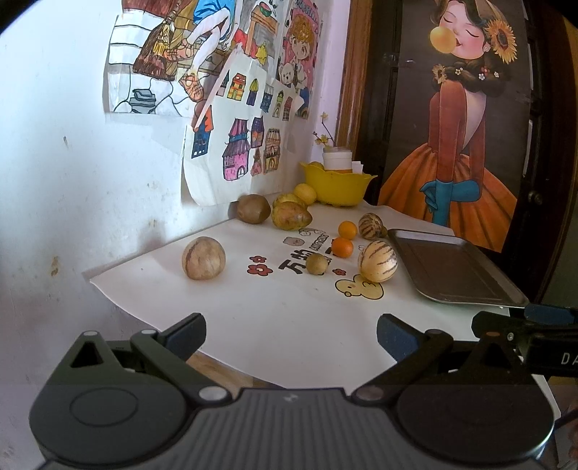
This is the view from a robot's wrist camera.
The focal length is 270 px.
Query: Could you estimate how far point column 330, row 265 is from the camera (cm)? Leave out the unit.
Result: 36.8
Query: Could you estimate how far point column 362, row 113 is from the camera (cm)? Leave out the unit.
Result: 93.0
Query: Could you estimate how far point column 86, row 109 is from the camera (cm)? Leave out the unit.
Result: 17.3
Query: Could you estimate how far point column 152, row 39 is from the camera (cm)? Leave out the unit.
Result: 20.0
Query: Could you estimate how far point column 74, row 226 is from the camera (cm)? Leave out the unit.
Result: 20.3
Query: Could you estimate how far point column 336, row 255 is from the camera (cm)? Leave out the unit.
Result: 39.7
